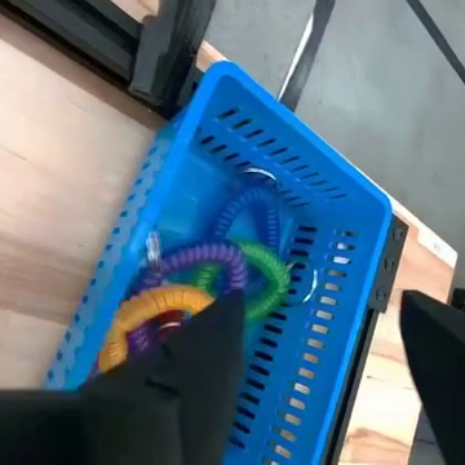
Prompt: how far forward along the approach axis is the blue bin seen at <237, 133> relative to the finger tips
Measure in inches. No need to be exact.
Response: 3 inches

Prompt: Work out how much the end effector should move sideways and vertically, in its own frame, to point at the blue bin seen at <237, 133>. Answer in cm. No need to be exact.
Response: Left 3 centimeters, up 3 centimeters

